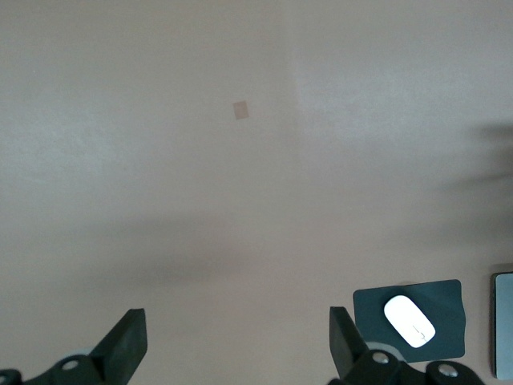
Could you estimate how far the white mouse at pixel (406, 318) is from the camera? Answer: About 57.4 centimetres.
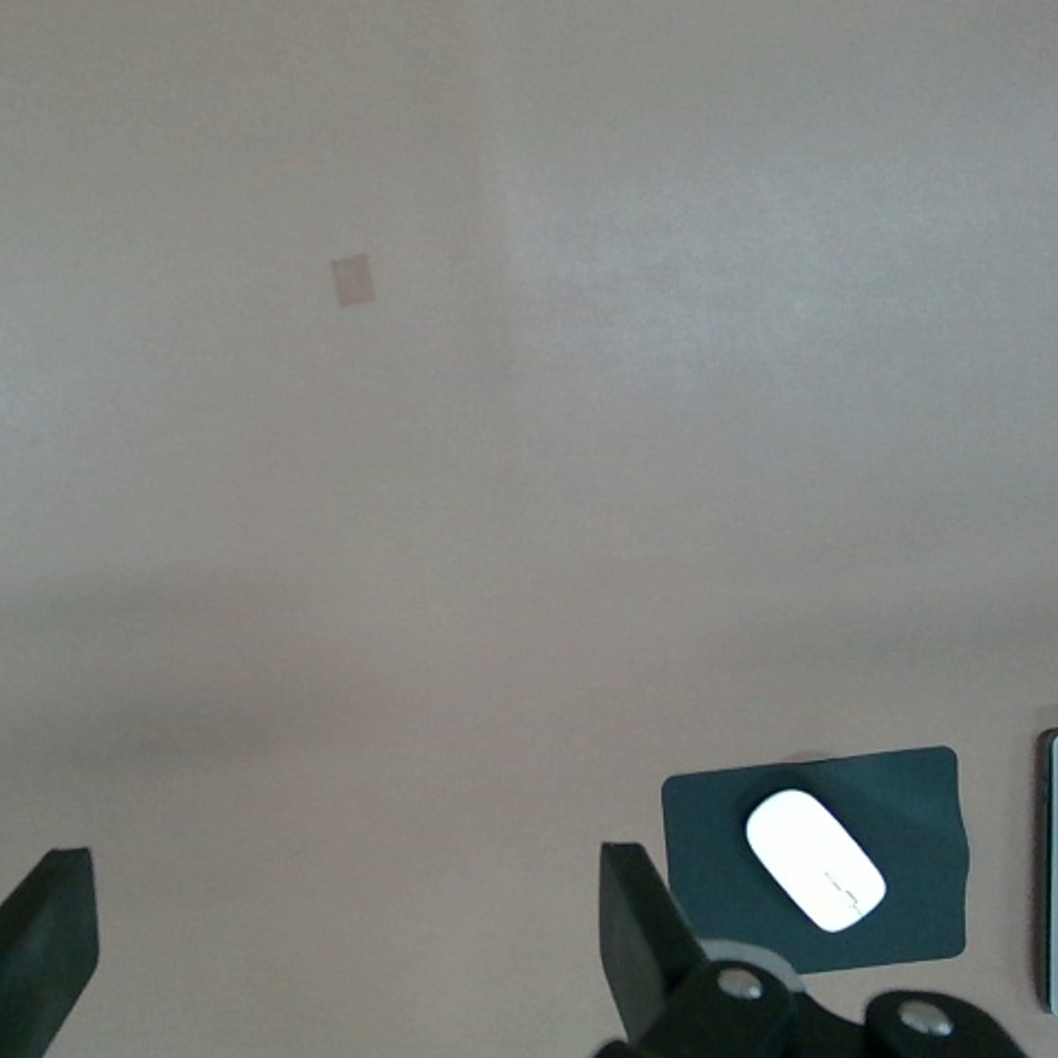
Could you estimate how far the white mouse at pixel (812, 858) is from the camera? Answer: About 57.8 centimetres.
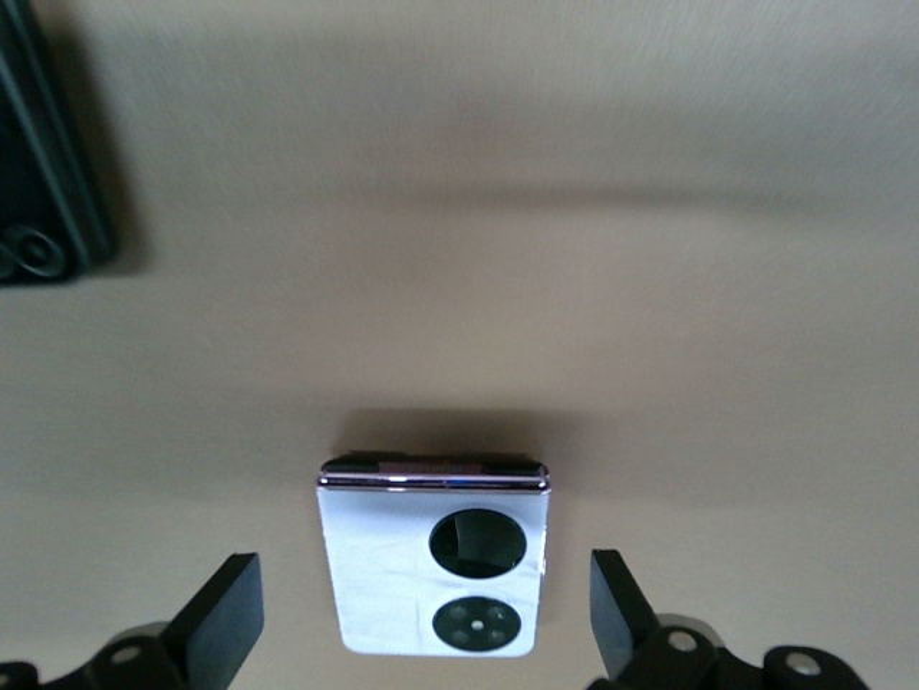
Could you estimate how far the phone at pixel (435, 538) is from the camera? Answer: About 18.2 centimetres.
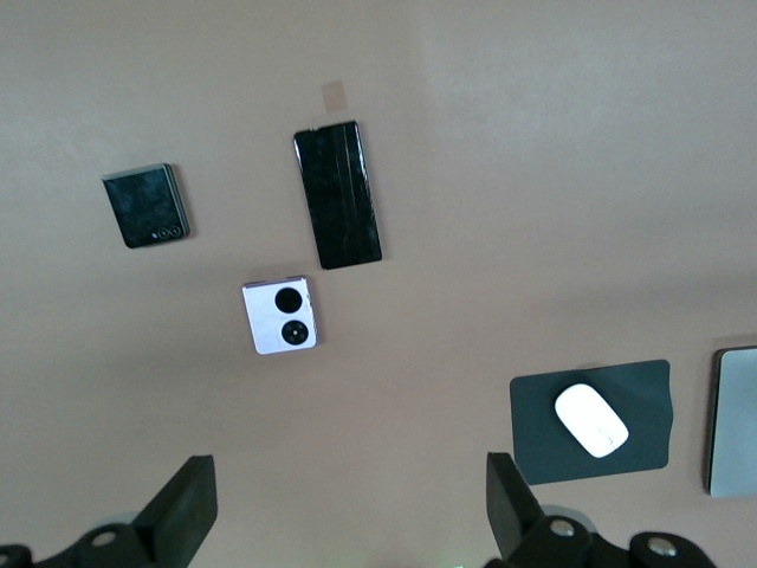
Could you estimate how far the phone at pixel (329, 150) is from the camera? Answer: About 50.0 centimetres.
